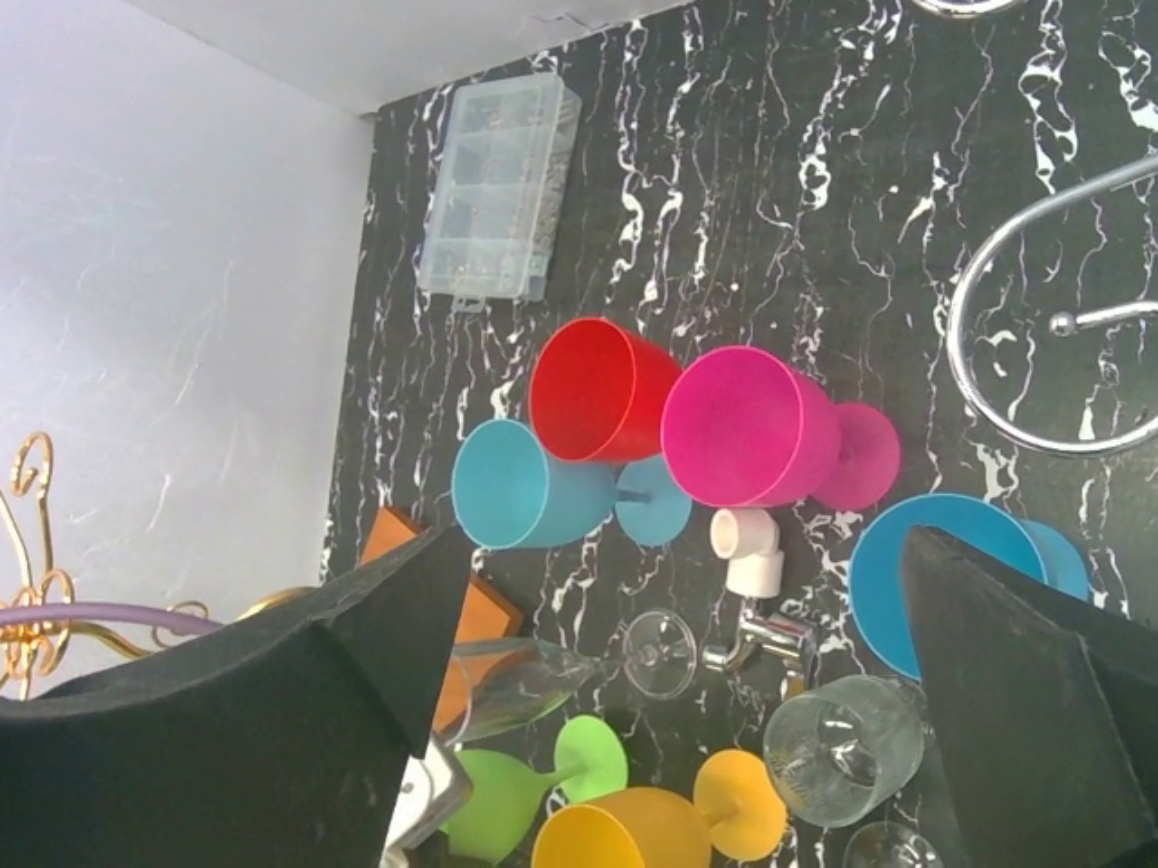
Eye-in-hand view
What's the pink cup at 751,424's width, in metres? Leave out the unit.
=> 0.094
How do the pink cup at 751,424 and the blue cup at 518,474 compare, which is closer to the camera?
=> pink cup
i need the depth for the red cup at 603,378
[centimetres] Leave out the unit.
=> 50.4
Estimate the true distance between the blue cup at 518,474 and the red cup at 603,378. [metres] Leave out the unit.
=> 0.093
